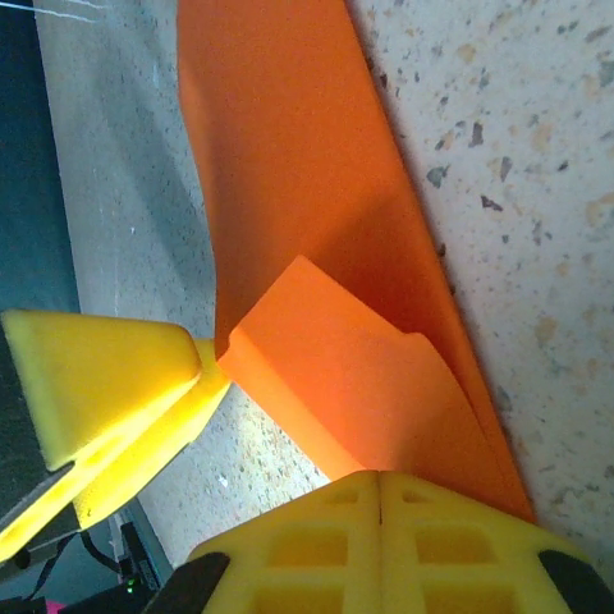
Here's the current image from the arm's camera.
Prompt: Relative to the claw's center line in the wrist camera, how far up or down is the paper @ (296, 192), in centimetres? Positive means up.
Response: 4.8

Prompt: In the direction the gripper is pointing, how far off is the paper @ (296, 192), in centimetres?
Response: 3.8

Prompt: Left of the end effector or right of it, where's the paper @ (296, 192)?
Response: left

